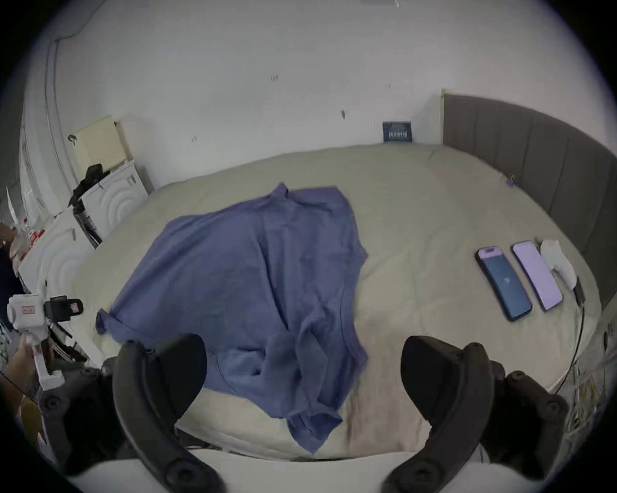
What's the camera's distance to the surface at (236, 392)?

It's roughly 188mm from the lens.

Not the pixel distance, the real one: how far is the surface at (394, 334) from the surface at (218, 240)?

approx 409mm

In three-dimensional space, how far apart are the surface at (236, 392) and the surface at (435, 141)?

Somewhere around 1410mm.

How far does the surface at (221, 132) lie from the point of view of this shot?

Looks like 998mm.

Estimate the camera's range to the surface at (261, 369).

Approximately 205mm.

Distance of the surface at (218, 240) from the lens?

About 427mm from the camera.

